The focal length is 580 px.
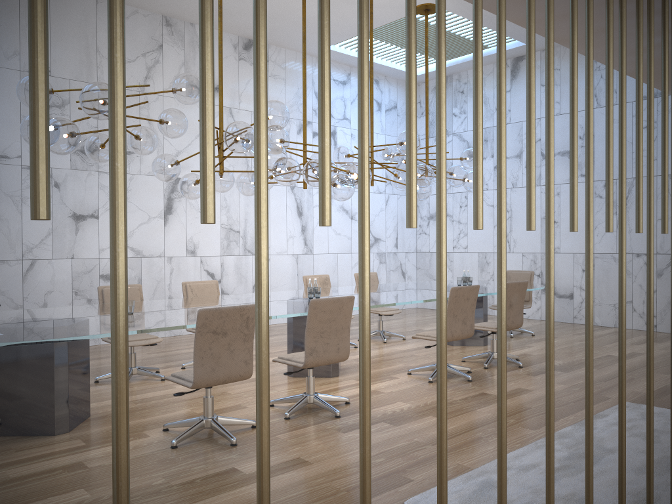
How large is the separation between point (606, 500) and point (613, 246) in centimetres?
751

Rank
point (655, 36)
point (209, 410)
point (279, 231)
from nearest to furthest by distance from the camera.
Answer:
point (655, 36) → point (209, 410) → point (279, 231)

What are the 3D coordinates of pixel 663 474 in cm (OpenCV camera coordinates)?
(199, 136, 355)

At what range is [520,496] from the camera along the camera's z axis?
325 cm

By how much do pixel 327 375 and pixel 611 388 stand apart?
2849mm

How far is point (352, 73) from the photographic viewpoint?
11.7 metres

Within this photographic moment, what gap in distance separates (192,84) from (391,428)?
11.1 feet

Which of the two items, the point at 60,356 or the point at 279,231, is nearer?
the point at 60,356

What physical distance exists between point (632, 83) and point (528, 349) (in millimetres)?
4973

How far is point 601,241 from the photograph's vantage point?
998 centimetres

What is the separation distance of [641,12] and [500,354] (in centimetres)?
137

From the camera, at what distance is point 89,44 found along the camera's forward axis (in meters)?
8.28

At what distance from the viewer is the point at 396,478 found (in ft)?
11.7

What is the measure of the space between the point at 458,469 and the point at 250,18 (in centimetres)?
774

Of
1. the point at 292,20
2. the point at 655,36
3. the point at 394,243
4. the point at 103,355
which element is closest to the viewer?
the point at 655,36

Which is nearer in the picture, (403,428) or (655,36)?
(655,36)

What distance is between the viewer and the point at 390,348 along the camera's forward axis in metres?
8.01

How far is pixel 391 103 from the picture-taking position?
40.9 ft

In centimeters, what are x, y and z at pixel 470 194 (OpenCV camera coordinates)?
(277, -118, 1195)

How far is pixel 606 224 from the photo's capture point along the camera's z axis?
6.11 ft

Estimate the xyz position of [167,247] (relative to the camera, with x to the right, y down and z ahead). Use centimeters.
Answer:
(-264, -8, 908)

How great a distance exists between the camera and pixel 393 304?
5862 mm

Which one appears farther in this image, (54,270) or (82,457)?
(54,270)
